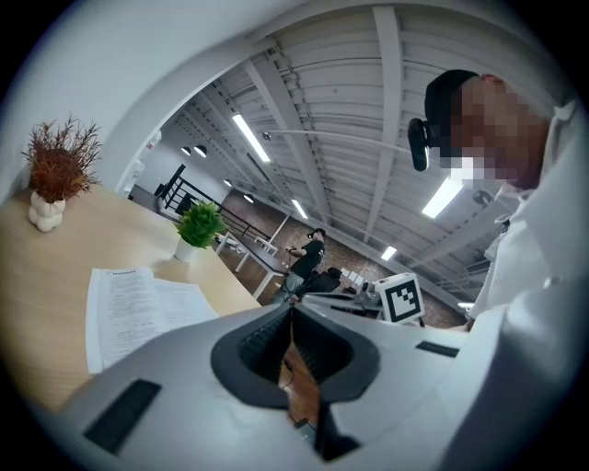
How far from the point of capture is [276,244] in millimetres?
4687

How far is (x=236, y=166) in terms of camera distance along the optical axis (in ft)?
14.929

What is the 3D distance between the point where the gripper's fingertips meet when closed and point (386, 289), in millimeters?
138

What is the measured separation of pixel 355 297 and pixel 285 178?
185.24 inches

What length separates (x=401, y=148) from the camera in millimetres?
1127

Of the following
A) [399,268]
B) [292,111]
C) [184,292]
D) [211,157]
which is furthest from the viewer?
[211,157]

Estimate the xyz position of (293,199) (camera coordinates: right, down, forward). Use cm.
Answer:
(-0.7, -119.9, 452.0)

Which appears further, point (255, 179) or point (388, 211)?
point (255, 179)

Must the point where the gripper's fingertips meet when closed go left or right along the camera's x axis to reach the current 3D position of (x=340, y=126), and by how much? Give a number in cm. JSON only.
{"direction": "right", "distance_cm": 72.1}

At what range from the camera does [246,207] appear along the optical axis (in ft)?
16.289

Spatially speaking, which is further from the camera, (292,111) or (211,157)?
(211,157)

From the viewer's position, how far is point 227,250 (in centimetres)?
390.4

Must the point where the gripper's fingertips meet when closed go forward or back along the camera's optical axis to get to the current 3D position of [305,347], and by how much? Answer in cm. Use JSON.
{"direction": "back", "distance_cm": 2.3}

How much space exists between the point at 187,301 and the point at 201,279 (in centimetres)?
18.9

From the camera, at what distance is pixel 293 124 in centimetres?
194.9

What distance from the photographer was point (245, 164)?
182.58 inches

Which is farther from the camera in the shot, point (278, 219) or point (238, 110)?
point (278, 219)

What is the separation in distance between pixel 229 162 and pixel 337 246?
16.627 ft

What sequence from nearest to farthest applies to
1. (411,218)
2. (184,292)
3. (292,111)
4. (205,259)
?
(184,292) → (205,259) → (292,111) → (411,218)

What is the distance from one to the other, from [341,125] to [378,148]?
25.80 inches

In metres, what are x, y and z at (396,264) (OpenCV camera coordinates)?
(3.457, 0.986, 4.009)

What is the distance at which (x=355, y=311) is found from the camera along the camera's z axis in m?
0.185

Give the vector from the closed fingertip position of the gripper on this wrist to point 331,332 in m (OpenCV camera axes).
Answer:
(0.013, 0.000, -0.045)

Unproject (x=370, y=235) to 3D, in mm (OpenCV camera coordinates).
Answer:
(2157, -5, 3604)

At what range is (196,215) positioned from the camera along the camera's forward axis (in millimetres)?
494

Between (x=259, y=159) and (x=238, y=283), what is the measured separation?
4116mm

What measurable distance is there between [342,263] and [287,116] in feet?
13.995
